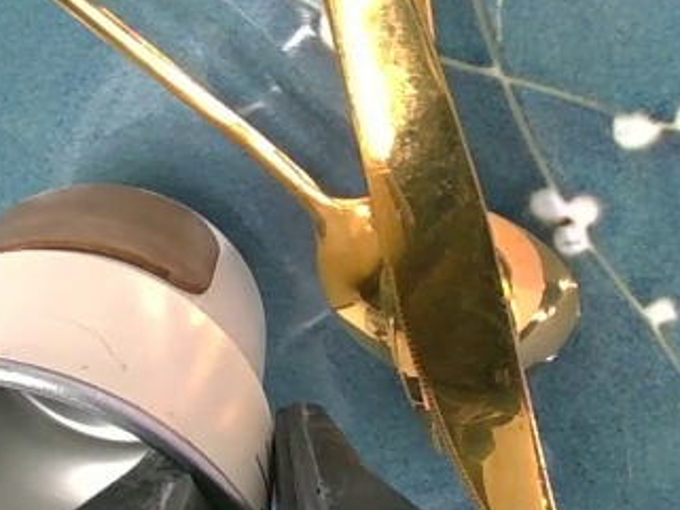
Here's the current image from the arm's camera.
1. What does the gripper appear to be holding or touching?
The rim of a white cup
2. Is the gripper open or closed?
Mostly closed
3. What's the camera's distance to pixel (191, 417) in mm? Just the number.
102
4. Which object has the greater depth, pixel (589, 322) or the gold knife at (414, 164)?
pixel (589, 322)
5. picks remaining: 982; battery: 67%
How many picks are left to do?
982 picks
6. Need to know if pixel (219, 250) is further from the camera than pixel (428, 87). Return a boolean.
true
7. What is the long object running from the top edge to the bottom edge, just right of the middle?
It is a shiny gold knife with a serrated edge.
